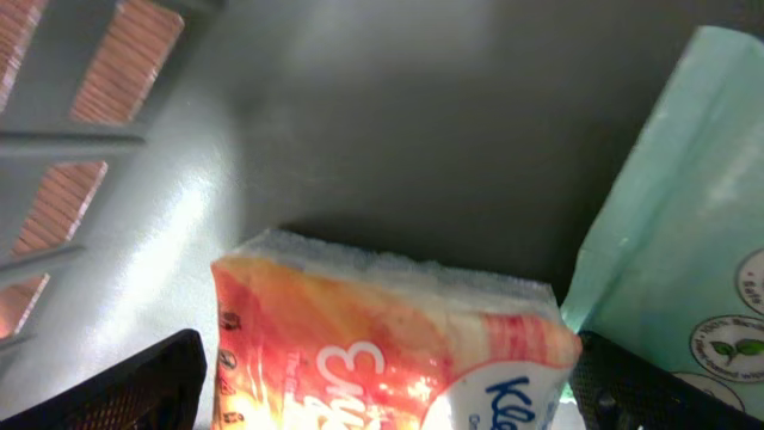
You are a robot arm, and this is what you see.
**Question:** I'm teleoperating. How do I nudge the gripper in its own frame to get to the glossy orange wrapper @ x=375, y=341?
**Answer:** left by 0.1 cm, up by 1.8 cm, back by 1.5 cm

